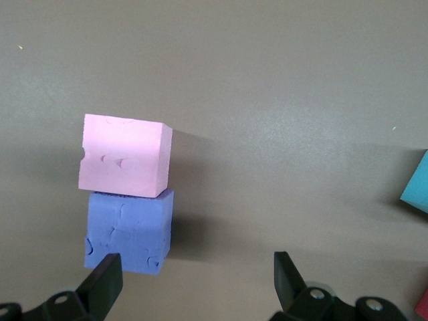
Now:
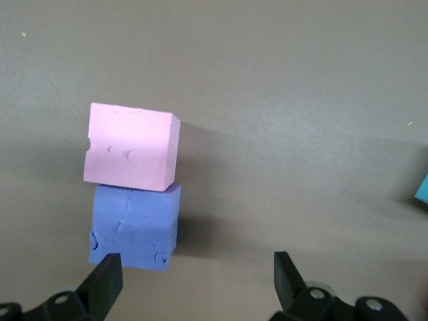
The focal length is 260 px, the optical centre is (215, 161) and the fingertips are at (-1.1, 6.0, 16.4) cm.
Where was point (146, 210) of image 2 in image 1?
[138, 216]
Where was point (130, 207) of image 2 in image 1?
[124, 213]
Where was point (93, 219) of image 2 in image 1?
[88, 225]
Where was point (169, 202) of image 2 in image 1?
[161, 208]
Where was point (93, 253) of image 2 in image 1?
[89, 258]
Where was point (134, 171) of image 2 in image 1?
[126, 179]
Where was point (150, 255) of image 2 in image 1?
[143, 259]
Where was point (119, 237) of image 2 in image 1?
[113, 242]
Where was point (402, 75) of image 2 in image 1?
[386, 82]
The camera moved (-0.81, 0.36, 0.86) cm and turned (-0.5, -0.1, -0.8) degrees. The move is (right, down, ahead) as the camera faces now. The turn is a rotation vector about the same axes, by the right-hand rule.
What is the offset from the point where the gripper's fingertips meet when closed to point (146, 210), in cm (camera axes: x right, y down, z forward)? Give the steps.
Same point in image 1: (138, 216)
Lens distortion: small
Without the rotation = (138, 216) rotated by (0.5, 0.1, 0.8) degrees = (138, 213)
Shift in x = 138 − 146 = -8 px, too small to triangulate
Estimated depth ≈ 19.8 cm
Right of the camera = (x − centre x) × depth ÷ focal length = (146 − 215) × 19.8 ÷ 260 = -5.3 cm
Down from the camera = (y − centre y) × depth ÷ focal length = (210 − 161) × 19.8 ÷ 260 = 3.7 cm
Offset = (right, down, depth) − fingertips = (-5.3, 3.7, 19.8) − (-1.1, 6.0, 16.4) = (-4.2, -2.3, 3.4) cm
Would closing now pinch that exact spot? no
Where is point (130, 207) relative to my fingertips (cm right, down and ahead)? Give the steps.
Same point in image 1: (124, 213)
Lens distortion: small
Without the rotation = (124, 213) rotated by (0.5, 0.1, 0.8) degrees = (124, 209)
Shift in x = 124 − 130 = -6 px, too small to triangulate
Estimated depth ≈ 19.8 cm
Right of the camera = (x − centre x) × depth ÷ focal length = (130 − 215) × 19.8 ÷ 260 = -6.5 cm
Down from the camera = (y − centre y) × depth ÷ focal length = (207 − 161) × 19.8 ÷ 260 = 3.5 cm
Offset = (right, down, depth) − fingertips = (-6.5, 3.5, 19.8) − (-1.1, 6.0, 16.4) = (-5.4, -2.5, 3.4) cm
Would closing now pinch that exact spot? no
